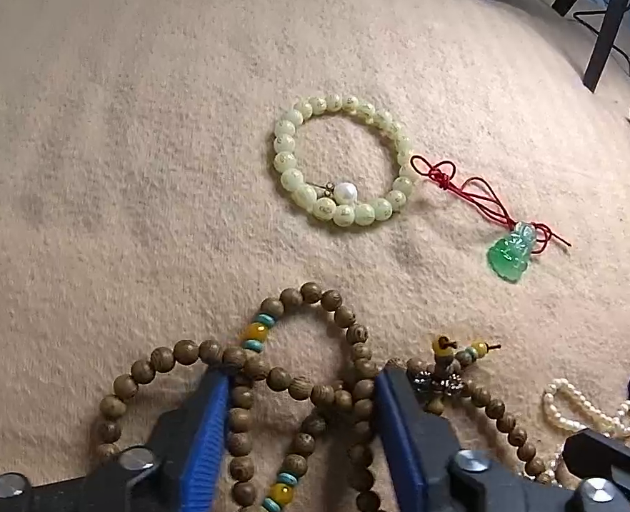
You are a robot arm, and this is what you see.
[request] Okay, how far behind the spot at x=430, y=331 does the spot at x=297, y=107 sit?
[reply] Roughly 2.7 cm
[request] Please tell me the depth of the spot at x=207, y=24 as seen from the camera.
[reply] Roughly 18.5 cm
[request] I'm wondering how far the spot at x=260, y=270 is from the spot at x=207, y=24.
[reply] Roughly 12.9 cm
